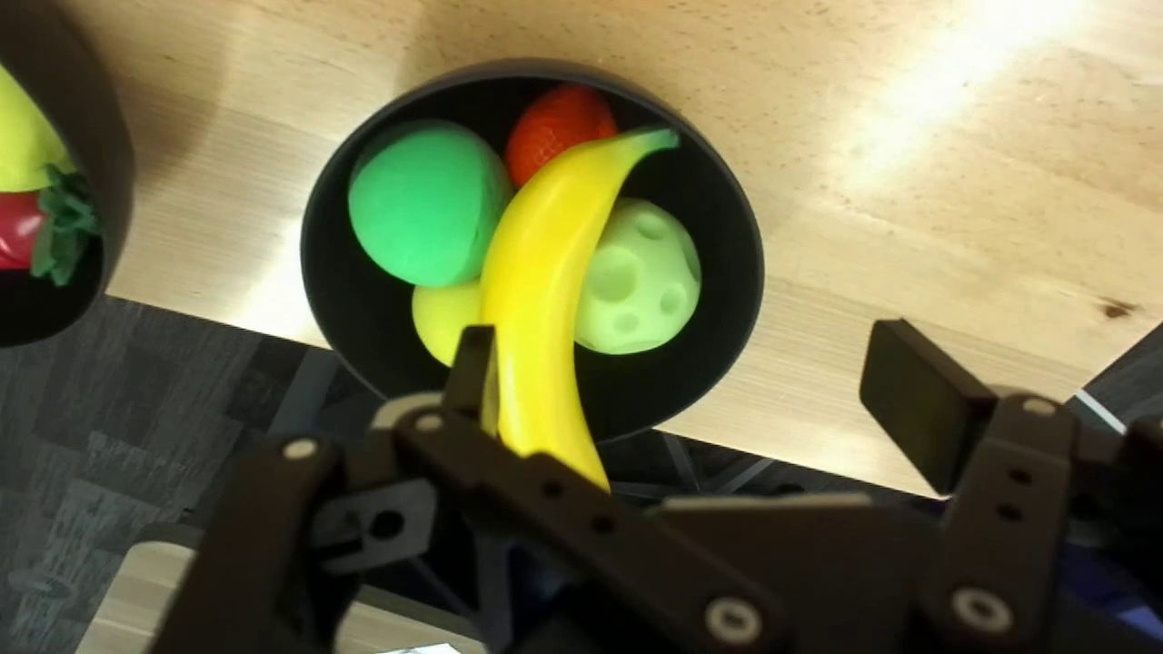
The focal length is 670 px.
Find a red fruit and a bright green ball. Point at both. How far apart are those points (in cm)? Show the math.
Red fruit: at (567, 119), depth ≈ 23.5 cm
Bright green ball: at (430, 193), depth ≈ 22.8 cm
Gap across the image ≈ 5.4 cm
Depth gap = 23.5 - 22.8 = 0.7 cm
Straight-line distance = √(gap across the image² + depth gap²) = √(5.4² + 0.7²) = 5.4 cm
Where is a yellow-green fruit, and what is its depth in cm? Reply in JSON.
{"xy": [30, 142], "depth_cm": 23.3}
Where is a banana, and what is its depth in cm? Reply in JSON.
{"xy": [559, 210], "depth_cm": 21.3}
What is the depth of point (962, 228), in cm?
29.6
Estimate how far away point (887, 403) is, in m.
0.15
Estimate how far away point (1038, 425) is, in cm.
11.2
